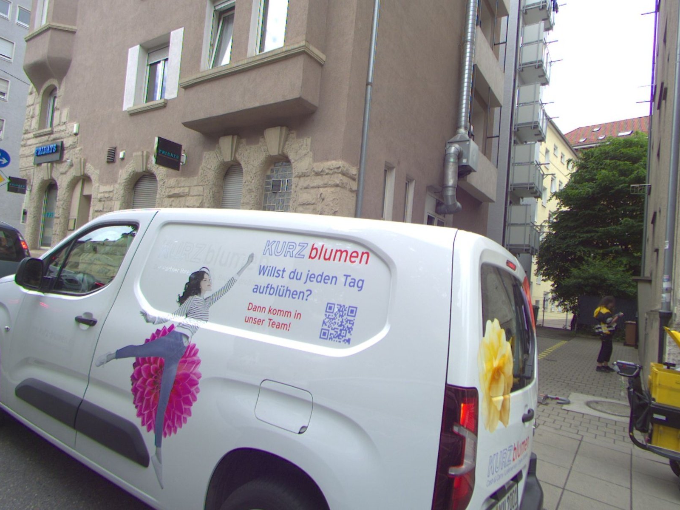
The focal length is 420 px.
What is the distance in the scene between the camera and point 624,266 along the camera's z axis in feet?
57.1

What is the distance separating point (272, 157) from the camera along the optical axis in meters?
8.89

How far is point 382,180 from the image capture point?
8.75 metres

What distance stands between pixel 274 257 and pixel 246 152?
25.3ft

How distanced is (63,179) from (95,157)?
2087mm

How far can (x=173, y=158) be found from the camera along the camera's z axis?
10260 mm

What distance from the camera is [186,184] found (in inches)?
411

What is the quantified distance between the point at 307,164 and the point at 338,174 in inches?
31.7

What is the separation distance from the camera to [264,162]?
901cm

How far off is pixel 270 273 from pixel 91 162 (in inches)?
537

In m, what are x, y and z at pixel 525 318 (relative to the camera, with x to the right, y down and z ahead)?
(0.94, 0.31, 2.07)

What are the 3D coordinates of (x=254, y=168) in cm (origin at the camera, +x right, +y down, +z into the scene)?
(-178, -176, 906)

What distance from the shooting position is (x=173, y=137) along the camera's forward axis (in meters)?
10.9

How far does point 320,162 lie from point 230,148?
2.60 m

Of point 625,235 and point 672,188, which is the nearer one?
point 672,188

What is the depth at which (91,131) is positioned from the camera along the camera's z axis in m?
13.5

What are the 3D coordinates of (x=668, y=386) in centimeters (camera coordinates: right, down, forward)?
(300, 115, 361)

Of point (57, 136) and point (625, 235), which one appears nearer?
point (57, 136)

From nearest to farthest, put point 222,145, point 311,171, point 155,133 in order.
point 311,171 < point 222,145 < point 155,133

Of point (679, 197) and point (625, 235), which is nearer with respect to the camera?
point (679, 197)

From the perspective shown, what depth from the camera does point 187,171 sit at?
34.2 ft

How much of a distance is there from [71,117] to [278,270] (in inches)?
612

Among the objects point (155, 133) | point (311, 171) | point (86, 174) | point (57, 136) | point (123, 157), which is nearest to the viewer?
point (311, 171)
